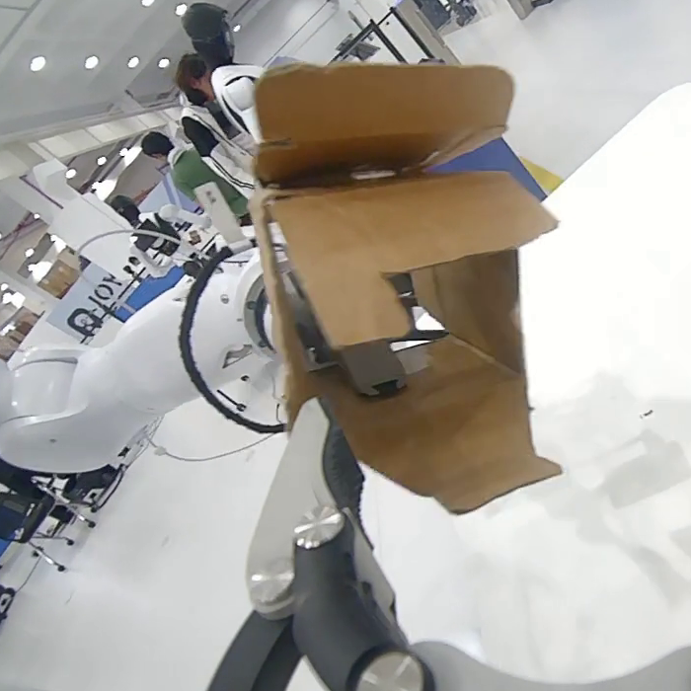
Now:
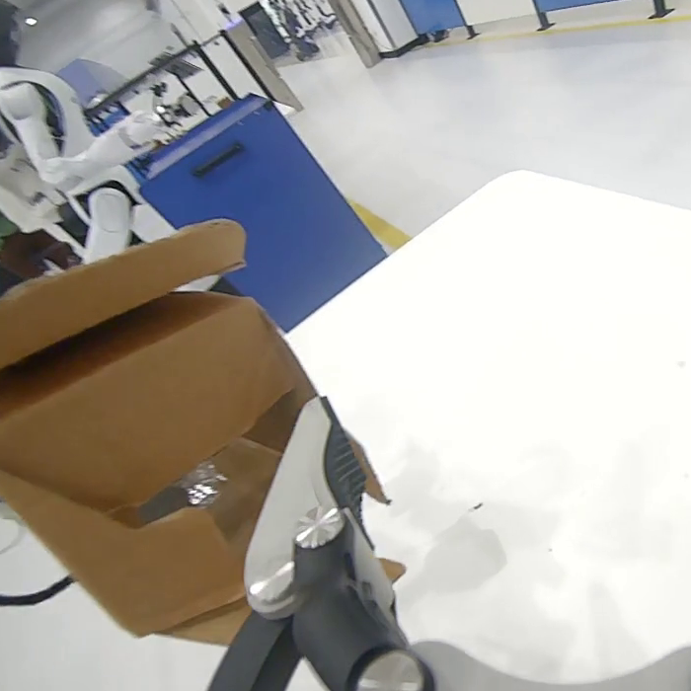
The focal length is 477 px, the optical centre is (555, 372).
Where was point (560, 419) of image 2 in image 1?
out of view
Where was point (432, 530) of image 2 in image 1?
[606, 434]
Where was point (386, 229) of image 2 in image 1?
[548, 177]
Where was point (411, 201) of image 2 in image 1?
[571, 146]
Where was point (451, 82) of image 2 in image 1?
[606, 16]
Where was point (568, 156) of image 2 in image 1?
out of view
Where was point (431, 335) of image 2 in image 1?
[600, 258]
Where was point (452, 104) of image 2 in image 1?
[608, 39]
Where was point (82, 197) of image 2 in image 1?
hidden
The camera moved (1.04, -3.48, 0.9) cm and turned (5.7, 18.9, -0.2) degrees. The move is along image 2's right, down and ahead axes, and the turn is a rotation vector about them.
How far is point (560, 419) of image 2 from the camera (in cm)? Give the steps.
In image 1: out of view, so can't triangulate
Depth by eye ≈ 41.6 cm
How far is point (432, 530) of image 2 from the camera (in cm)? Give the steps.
In image 1: (606, 434)
Lens distortion: small
With the camera's turn undone = (606, 434) rotated by (-5.7, -18.9, 0.2) degrees = (446, 485)
Parallax in y = 485 - 530 = -45 px
Pixels from centre = 485 - 372 = 113 px
Depth = (focal length * move down - pixels from centre * move ahead) / parallax = (477 * (-3.48) - 113 * 0.9) / (-45) = (-1659.96 - 101.7) / (-45) = -1761.66 / (-45) = 39.1 cm
